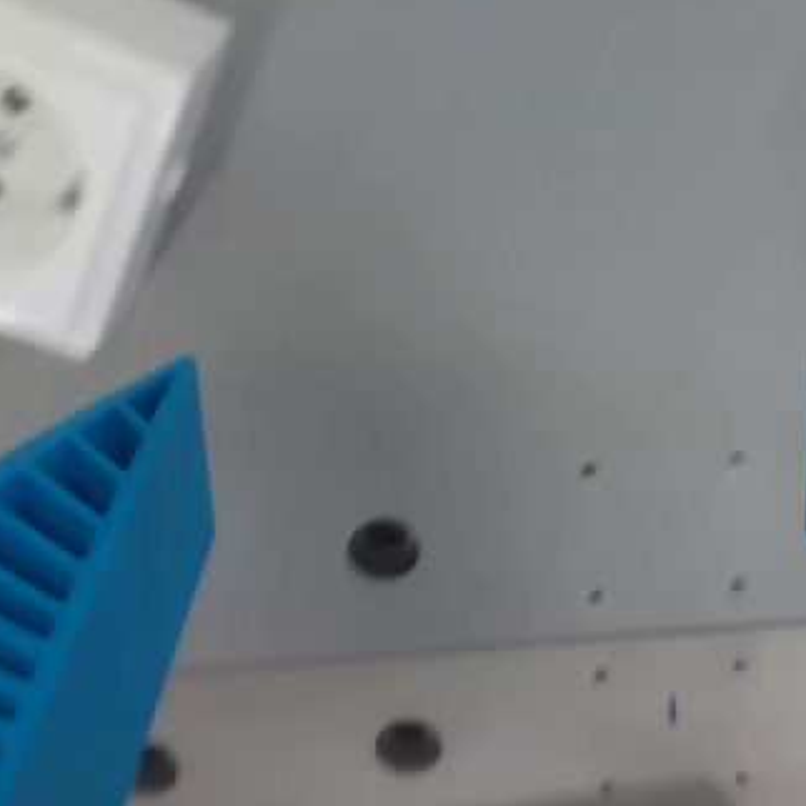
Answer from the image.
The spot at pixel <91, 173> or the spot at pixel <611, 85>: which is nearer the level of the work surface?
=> The spot at pixel <611, 85>.
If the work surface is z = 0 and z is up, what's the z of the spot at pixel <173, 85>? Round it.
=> Approx. 0.05m.
